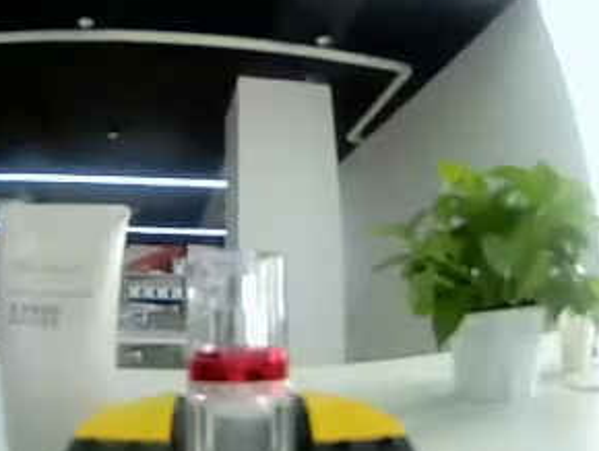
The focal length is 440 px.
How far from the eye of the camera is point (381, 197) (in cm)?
387.3

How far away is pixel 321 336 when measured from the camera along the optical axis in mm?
2823

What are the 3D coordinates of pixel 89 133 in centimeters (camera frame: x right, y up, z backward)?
(-200.4, 88.9, -376.2)

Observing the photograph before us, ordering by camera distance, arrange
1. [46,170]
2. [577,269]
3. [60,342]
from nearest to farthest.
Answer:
1. [60,342]
2. [577,269]
3. [46,170]

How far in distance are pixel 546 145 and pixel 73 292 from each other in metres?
2.356

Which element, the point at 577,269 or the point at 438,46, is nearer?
the point at 577,269

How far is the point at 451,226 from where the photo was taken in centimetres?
58.0

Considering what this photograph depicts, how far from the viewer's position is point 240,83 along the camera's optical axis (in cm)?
303.0

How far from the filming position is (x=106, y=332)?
0.498 ft

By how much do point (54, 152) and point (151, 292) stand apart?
6.914ft

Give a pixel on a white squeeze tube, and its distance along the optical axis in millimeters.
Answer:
(60, 329), 144 millimeters

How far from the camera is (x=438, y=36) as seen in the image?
277.9 cm

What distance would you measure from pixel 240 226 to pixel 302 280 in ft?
1.777

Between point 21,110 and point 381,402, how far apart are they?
3.883 m

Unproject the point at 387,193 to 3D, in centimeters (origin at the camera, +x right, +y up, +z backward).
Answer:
(77.6, 27.6, -375.8)

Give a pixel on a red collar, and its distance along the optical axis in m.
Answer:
(238, 367), 0.148 m

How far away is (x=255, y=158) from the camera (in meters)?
2.939

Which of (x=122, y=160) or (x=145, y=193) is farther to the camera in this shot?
(x=145, y=193)

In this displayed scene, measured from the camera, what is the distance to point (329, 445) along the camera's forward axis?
86mm
